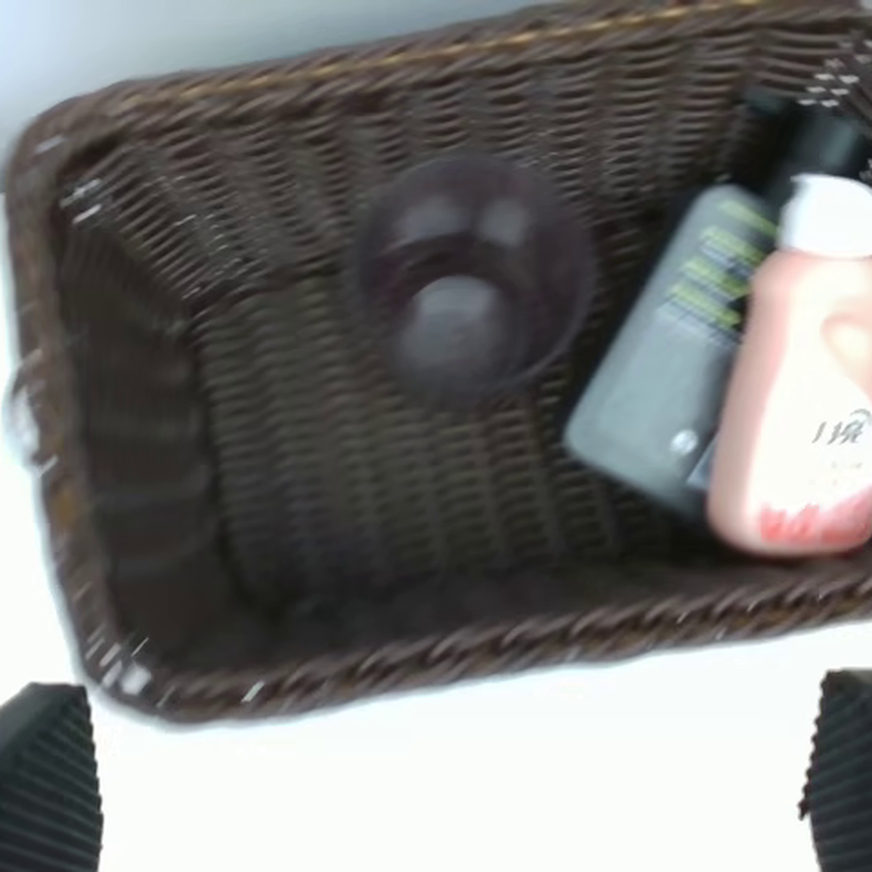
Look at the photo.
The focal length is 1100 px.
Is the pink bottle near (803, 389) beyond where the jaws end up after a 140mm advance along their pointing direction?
yes
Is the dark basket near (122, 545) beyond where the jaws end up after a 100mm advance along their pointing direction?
yes
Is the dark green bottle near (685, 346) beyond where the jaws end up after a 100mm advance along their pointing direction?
yes
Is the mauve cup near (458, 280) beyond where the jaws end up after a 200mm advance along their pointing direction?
yes
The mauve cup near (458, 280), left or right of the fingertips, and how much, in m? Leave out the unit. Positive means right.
0.011
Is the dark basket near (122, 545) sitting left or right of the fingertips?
left
